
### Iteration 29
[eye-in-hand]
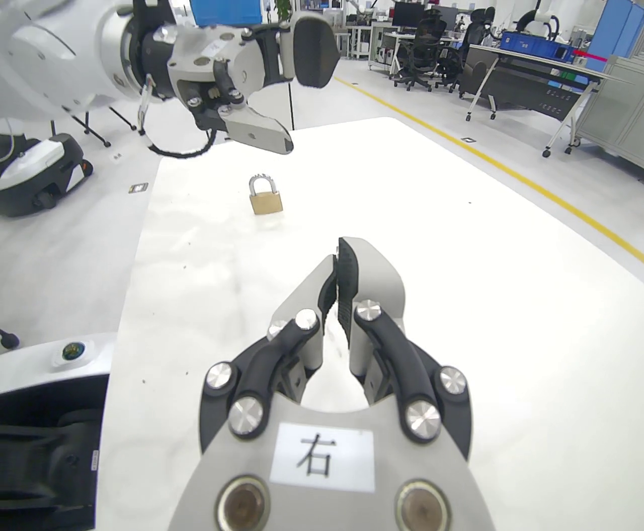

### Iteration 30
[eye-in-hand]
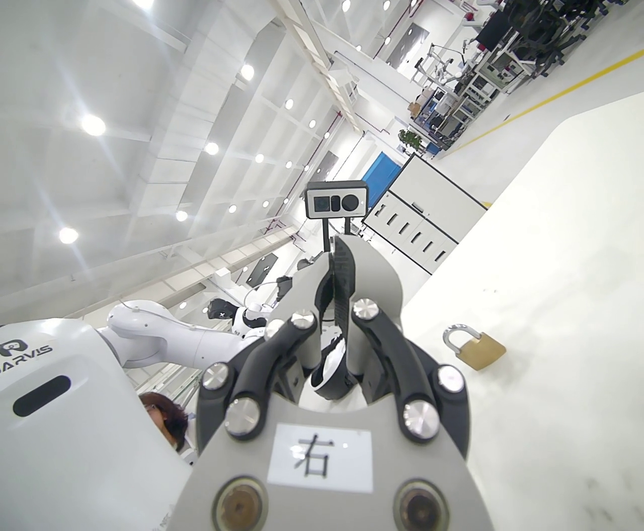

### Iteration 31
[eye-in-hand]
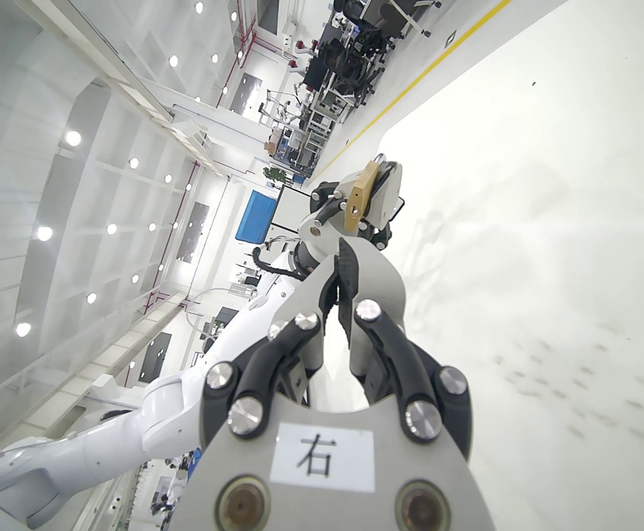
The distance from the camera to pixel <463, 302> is 9.9 in.
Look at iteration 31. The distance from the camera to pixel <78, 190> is 129.0 in.
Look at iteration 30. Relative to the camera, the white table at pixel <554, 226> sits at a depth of 12.0 in.
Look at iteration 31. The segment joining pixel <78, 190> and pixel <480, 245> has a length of 198.5 in.
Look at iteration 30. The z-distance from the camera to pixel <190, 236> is 192.6 in.
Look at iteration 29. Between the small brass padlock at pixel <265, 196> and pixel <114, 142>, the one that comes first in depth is the small brass padlock at pixel <265, 196>.
